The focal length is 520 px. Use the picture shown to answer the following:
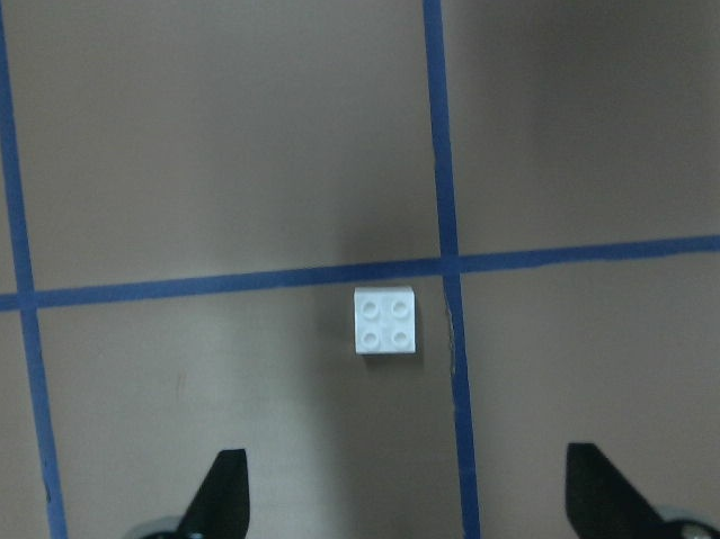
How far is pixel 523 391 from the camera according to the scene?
0.298 metres

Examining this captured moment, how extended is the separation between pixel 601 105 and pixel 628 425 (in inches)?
7.17

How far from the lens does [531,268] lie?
0.960 ft

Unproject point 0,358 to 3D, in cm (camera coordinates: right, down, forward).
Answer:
(-20.6, 5.1, 29.9)

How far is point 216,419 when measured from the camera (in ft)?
0.988

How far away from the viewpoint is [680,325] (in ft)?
0.967

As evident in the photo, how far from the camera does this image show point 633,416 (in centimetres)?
29.9

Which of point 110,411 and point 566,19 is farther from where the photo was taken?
point 110,411

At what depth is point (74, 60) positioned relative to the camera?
28.6cm

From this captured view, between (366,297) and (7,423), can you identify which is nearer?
(366,297)

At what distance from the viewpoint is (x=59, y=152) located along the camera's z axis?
29.0 cm

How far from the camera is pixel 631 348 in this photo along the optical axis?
0.296 metres

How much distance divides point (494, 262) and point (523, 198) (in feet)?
0.128

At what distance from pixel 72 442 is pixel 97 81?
0.675ft

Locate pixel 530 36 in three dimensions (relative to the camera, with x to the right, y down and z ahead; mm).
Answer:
(92, -126, 282)

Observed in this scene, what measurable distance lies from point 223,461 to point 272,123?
0.201 meters

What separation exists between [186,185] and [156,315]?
0.249 ft

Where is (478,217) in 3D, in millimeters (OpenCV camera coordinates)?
(66, -29, 291)

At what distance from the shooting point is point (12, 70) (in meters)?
0.287

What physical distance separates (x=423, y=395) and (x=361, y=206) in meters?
0.114
